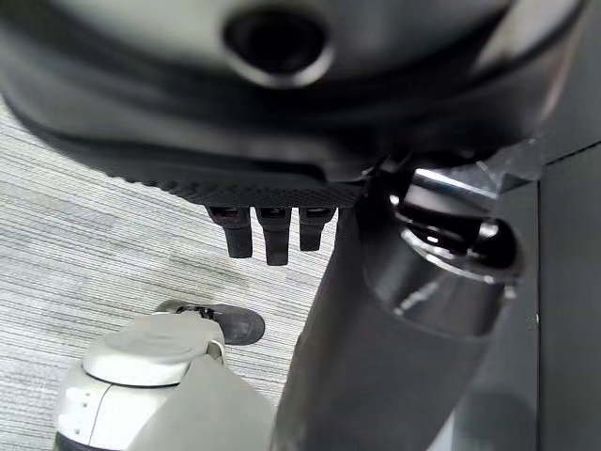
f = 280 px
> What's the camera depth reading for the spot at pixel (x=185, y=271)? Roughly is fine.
Roughly 525 mm.
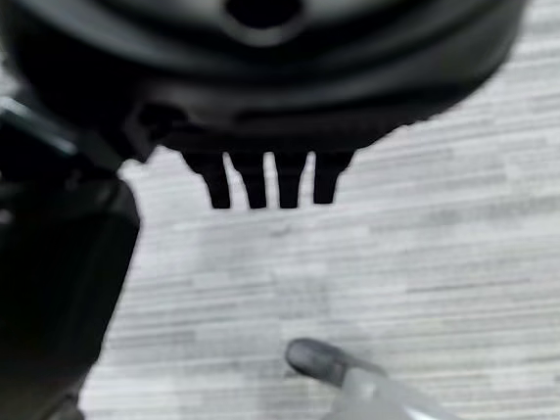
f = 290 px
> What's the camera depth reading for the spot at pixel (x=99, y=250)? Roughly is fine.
Roughly 67 mm.
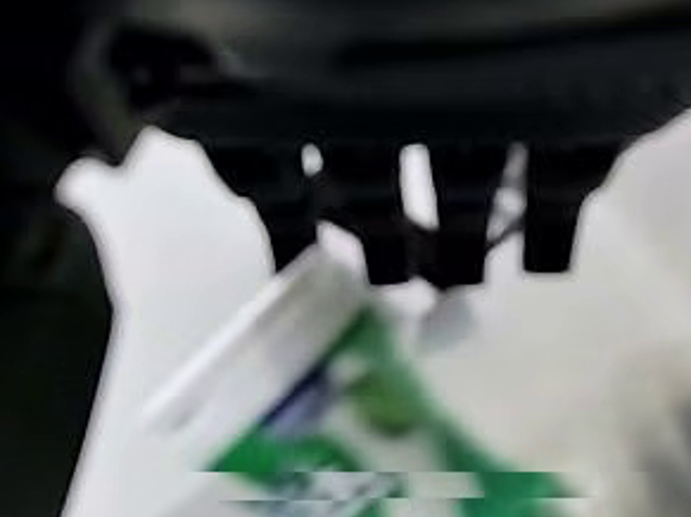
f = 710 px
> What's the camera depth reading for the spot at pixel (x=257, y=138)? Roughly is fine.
Roughly 84 mm.
